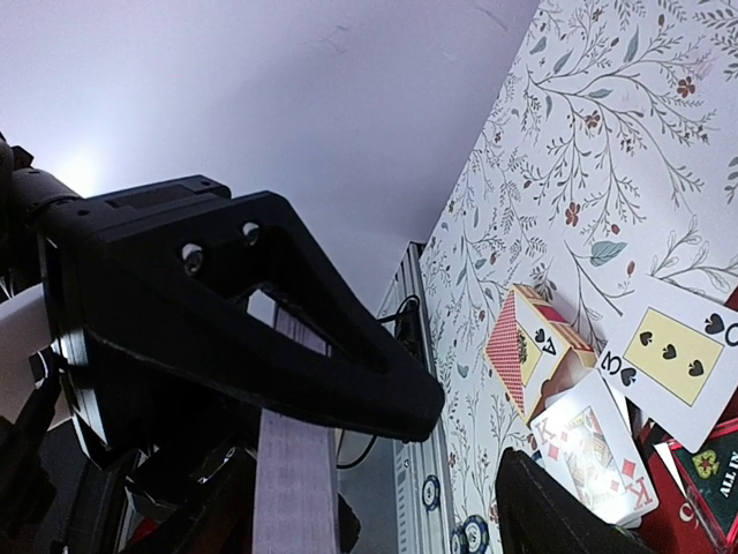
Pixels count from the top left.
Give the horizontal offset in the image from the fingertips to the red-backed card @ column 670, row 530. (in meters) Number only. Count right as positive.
0.139
